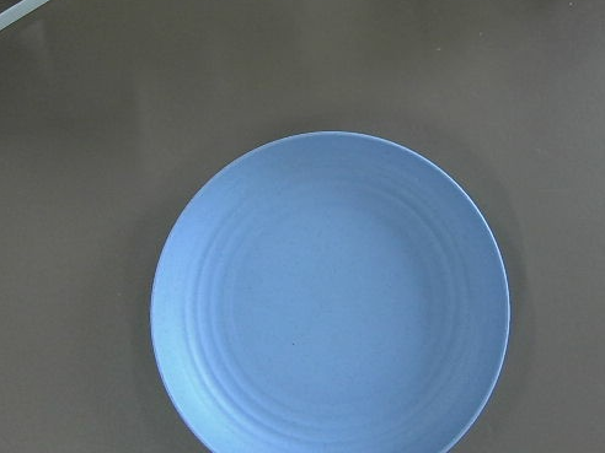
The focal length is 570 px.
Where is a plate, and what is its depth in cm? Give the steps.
Location: (331, 294)
Endpoints: (151, 292), (509, 292)
Apparent span = 509 - 151 = 358 px
True span ~ 22.6 cm
Depth = focal length * true span / apparent span = 570 * 22.6 / 358 = 36.0 cm
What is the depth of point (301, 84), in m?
0.399
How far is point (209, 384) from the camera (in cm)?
36.7
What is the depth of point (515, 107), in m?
0.400
